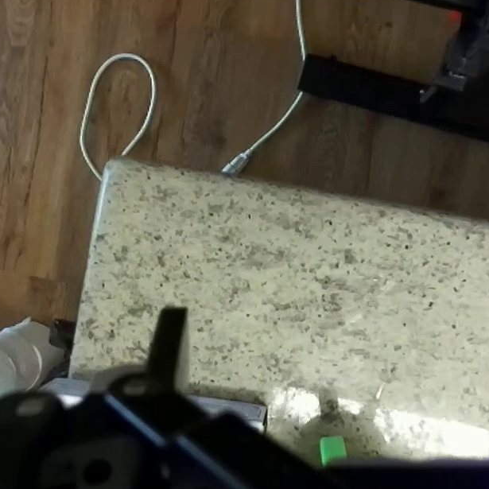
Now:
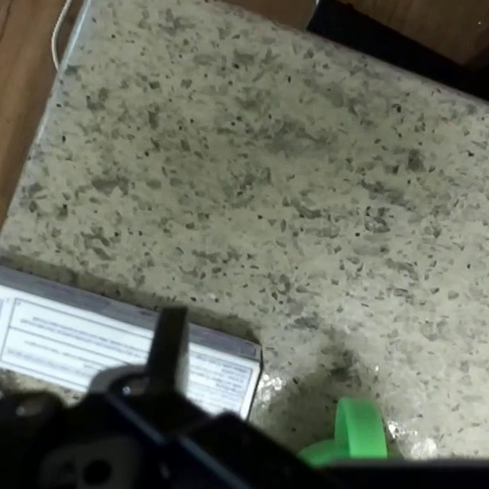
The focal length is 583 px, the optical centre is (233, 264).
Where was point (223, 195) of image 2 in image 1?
[219, 305]
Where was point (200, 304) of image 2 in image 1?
[217, 383]
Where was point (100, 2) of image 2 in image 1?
[111, 189]
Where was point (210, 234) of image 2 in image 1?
[215, 333]
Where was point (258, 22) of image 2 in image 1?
[221, 181]
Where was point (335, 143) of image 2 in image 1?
[290, 254]
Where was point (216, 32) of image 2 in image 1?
[193, 194]
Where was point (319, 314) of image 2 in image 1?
[303, 377]
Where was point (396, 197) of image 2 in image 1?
[341, 284]
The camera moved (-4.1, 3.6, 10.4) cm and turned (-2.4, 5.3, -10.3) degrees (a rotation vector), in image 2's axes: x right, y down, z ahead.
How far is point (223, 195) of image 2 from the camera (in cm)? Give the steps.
Match in image 1: (219, 305)
Lens distortion: small
Without the rotation = (219, 305) rotated by (2.4, -5.3, 10.3) degrees = (160, 273)
Disparity in y = 273 − 195 = 78 px
Pixels from centre = 273 − 264 = 9 px
Depth = (focal length × move down − pixels from centre × move ahead) ÷ disparity = (583 × 3.6 − 9 × 10.4) ÷ 78 = (2098.8 − 93.6) ÷ 78 = 2005.2 ÷ 78 = 25.7 cm
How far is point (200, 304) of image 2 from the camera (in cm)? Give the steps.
Match in image 1: (217, 383)
Lens distortion: small
Without the rotation = (217, 383) rotated by (2.4, -5.3, 10.3) degrees = (144, 349)
Disparity in x = 144 − 200 = -56 px
Pixels from centre = 144 − 233 = -89 px
Depth = (focal length × move right − pixels from centre × move ahead) ÷ disparity = (583 × (-4.1) − (-89) × 10.4) ÷ (-56) = (-2390.3 − (-925.6)) ÷ (-56) = -1464.7 ÷ (-56) = 26.2 cm
